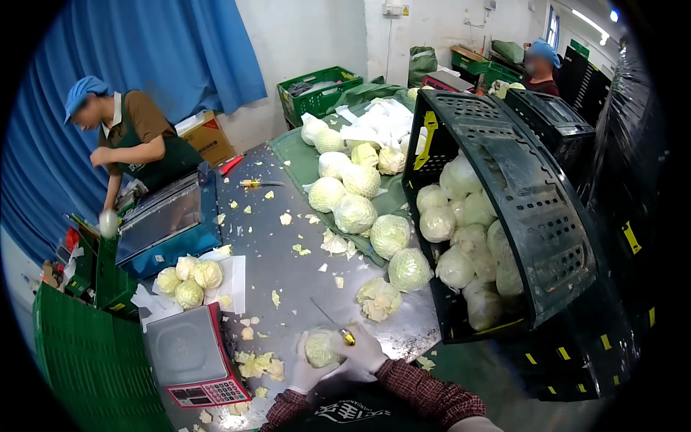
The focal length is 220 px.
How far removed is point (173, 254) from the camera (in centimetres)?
67.5

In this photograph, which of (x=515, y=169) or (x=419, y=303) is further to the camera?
(x=419, y=303)

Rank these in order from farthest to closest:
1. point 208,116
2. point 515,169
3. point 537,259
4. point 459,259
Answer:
point 208,116 > point 459,259 > point 515,169 > point 537,259

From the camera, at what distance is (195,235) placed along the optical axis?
0.683m

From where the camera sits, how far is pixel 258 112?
1.653 metres

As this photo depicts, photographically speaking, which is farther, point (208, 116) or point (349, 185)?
point (208, 116)

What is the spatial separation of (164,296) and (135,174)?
660 mm

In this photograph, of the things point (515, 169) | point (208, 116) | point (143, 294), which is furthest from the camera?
point (208, 116)

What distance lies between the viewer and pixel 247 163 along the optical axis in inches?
37.53

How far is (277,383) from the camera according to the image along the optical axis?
447 millimetres

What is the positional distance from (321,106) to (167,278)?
4.875 feet

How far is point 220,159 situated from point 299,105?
0.720 meters

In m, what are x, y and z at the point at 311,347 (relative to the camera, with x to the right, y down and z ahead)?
(-0.056, 0.313, 0.423)

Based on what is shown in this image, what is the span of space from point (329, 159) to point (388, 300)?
1.625ft

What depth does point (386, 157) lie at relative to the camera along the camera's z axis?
773mm

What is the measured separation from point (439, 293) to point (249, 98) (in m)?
1.696

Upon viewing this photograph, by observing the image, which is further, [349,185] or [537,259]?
[349,185]

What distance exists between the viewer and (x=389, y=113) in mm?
931

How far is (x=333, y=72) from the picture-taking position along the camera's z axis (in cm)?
169.6

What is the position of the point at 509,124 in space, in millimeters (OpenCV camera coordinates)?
(438, -210, 406)

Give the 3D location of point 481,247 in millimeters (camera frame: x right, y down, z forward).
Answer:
(344, 95, 437)

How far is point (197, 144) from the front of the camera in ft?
4.294

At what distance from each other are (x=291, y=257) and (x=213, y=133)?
1208mm
